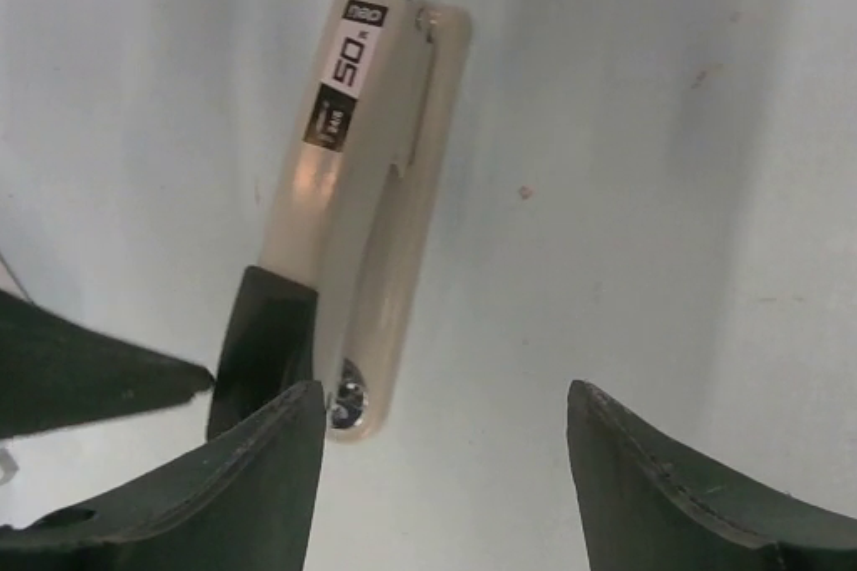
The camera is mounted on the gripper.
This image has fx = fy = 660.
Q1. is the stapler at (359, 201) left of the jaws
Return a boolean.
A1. True

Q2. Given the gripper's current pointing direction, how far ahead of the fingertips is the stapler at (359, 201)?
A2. I'd say 6.1 centimeters.

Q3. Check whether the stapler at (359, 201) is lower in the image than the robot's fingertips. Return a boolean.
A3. False.

